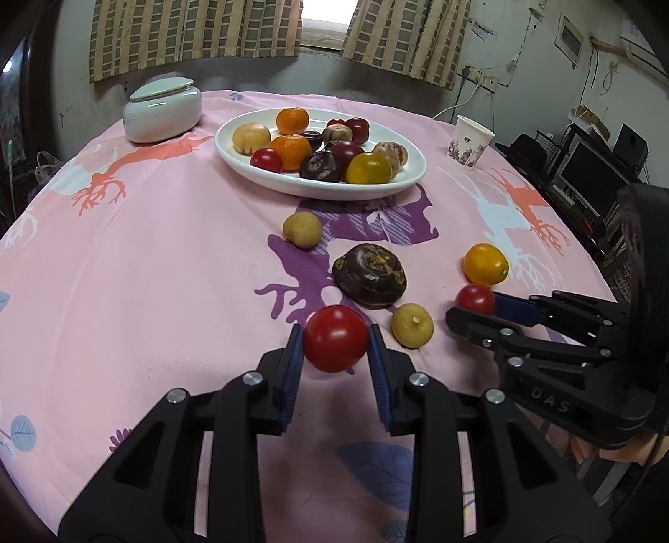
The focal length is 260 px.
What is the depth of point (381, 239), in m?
0.21
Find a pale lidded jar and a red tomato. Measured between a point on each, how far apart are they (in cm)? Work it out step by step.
Pale lidded jar: pixel (163, 110), depth ≈ 25.2 cm
Red tomato: pixel (335, 337), depth ≈ 10.7 cm
Gap in the image plane ≈ 34.6 cm
Depth gap = 25.2 - 10.7 = 14.5 cm
Straight-line distance = sqrt(gap in the image plane^2 + depth gap^2) = sqrt(34.6^2 + 14.5^2) = 37.5 cm
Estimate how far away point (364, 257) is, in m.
0.16
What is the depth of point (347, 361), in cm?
10.9
